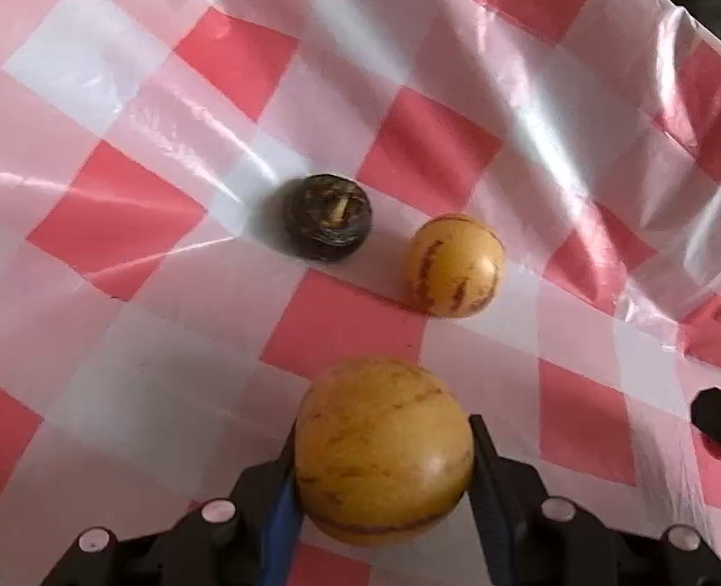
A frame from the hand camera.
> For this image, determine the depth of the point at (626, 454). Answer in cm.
16.0 cm
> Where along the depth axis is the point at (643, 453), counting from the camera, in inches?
6.4 in
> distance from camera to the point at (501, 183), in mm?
206 mm
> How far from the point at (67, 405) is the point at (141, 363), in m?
0.030 m
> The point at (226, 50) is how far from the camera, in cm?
18.3 cm
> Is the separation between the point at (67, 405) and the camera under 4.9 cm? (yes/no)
no
